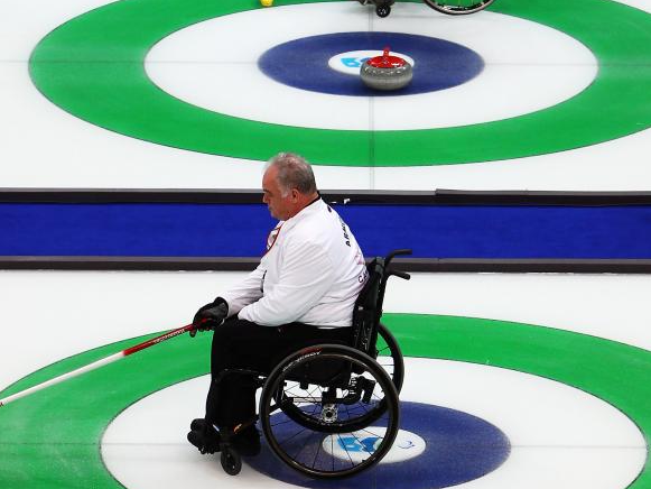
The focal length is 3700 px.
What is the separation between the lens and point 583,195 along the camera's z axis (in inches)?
921

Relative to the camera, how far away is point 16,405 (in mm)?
17953

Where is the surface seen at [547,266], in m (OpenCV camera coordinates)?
(1.28, 0.13, 21.34)

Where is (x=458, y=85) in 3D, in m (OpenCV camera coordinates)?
(1.00, -1.19, 27.73)

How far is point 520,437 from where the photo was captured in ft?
56.6

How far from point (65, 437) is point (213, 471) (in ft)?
3.01

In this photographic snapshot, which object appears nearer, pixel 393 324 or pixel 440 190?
pixel 393 324

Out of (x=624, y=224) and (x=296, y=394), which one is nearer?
(x=296, y=394)

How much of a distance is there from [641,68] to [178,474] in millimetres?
12304

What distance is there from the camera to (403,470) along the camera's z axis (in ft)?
54.6

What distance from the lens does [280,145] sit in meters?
25.5

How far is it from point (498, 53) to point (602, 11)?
2.17 metres

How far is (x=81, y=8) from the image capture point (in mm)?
31341

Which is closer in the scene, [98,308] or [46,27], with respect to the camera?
[98,308]

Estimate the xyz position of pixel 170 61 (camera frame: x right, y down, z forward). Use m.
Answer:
(-1.20, -1.43, 28.79)

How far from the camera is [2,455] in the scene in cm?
1691

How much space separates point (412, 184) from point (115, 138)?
2.68m

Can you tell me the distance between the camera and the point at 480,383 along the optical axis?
1838cm

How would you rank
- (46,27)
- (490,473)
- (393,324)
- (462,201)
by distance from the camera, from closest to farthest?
(490,473) → (393,324) → (462,201) → (46,27)

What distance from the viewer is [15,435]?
681 inches

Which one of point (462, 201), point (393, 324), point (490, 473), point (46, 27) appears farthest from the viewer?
point (46, 27)

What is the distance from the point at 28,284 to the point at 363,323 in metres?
5.14

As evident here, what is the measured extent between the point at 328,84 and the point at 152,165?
3.39m
